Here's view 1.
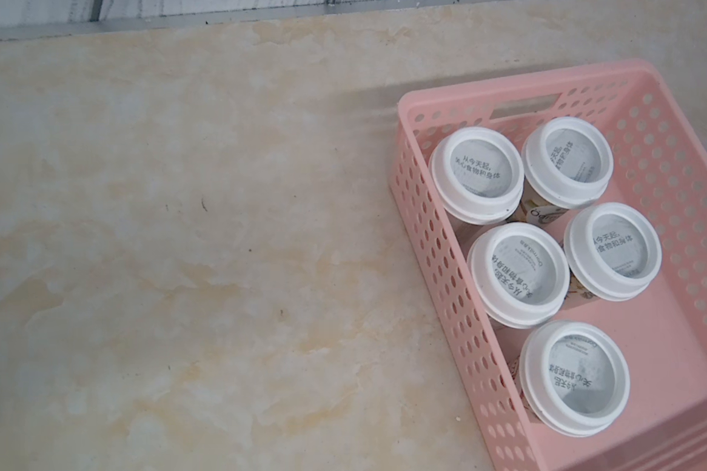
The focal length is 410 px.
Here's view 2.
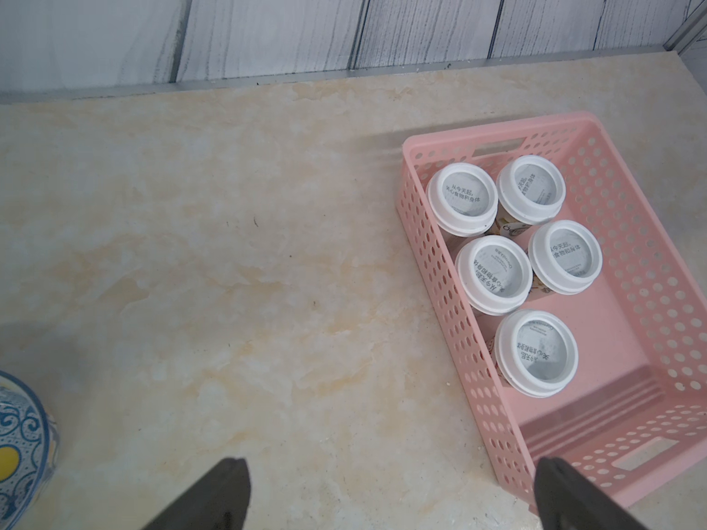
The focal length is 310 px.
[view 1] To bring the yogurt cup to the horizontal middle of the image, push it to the left.
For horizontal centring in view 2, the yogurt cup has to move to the left.
